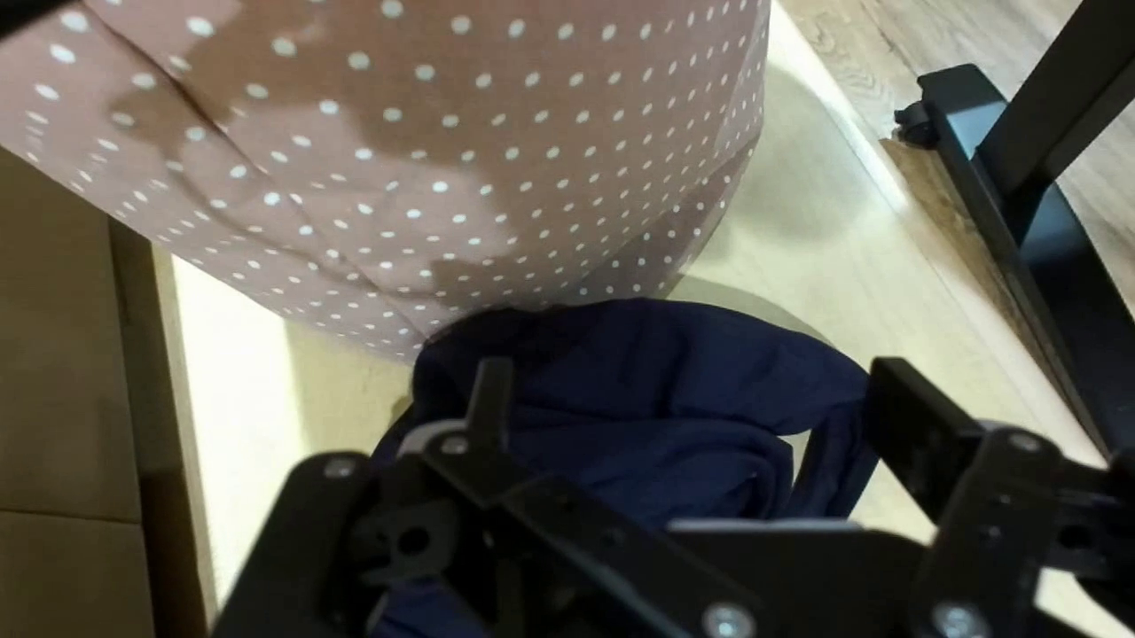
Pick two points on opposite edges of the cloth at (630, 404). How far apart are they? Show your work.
Actual size ≈ 24.2 cm
Endpoints: (421, 355), (874, 463)
Size in the image = √((874 - 421)² + (463 - 355)²) = 466 px
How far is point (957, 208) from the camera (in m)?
0.924
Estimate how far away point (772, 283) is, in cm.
40.7
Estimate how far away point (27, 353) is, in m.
0.706
